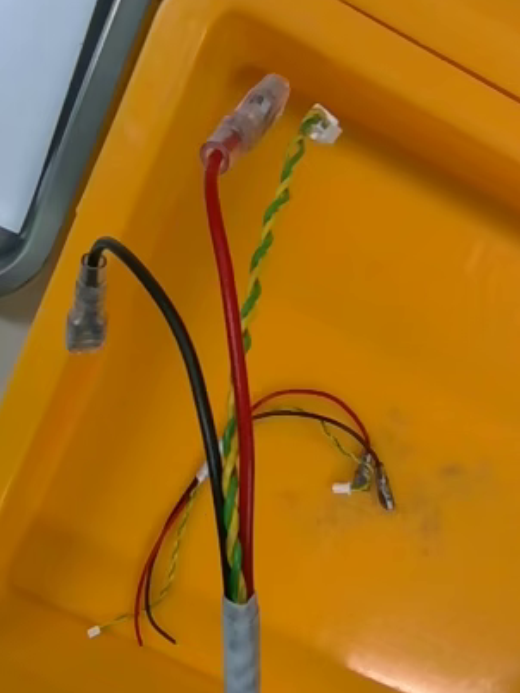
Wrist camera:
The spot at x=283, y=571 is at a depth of 12.7 inches.
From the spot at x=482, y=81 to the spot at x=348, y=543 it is 8.0 inches.
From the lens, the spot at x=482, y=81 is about 8.4 inches away.
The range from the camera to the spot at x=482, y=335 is 11.6 inches.
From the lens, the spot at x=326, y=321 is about 11.6 inches away.
